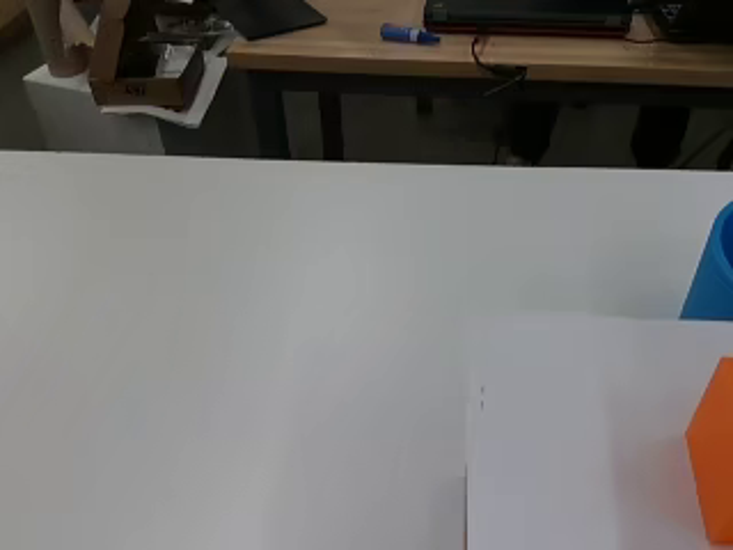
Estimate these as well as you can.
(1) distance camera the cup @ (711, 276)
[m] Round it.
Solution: The camera is 0.51 m from the cup @ (711, 276).
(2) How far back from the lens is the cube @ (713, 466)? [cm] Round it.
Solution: About 27 cm.
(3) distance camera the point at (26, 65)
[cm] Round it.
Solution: It's roughly 313 cm from the lens.
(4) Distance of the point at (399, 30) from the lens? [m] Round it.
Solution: Roughly 1.26 m.
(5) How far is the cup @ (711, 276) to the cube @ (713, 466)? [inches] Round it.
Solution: Roughly 11 in in a straight line.
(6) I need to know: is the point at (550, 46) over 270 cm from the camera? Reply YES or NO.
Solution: NO
